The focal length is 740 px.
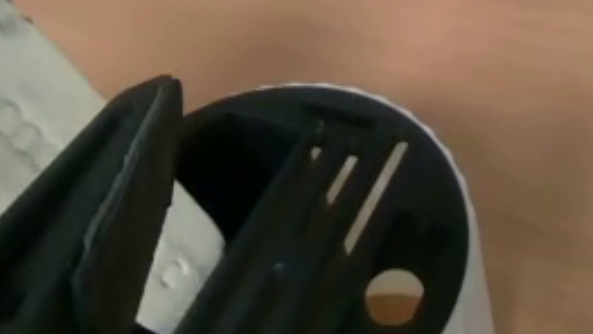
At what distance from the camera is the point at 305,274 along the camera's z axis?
0.26 meters

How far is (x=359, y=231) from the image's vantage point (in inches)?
10.28

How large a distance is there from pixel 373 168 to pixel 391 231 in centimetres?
2.7

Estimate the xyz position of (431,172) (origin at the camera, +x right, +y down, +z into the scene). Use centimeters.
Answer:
(4.9, 0.2, 26.2)

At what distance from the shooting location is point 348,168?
276 millimetres

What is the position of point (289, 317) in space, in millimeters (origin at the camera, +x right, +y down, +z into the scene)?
(-1, 50, 251)

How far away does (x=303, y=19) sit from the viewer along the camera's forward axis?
2.235ft

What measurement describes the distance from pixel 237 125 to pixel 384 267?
0.09 metres

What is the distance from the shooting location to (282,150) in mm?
302

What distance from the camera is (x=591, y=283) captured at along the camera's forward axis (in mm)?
441

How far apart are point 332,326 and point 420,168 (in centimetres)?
6.4

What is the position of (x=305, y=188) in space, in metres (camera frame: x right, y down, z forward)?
(0.004, 0.008, 0.277)

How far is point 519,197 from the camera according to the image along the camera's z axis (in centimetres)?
49.2

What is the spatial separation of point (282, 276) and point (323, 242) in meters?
0.02

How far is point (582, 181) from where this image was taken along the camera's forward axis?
487mm

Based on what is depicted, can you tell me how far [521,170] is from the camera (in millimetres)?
506
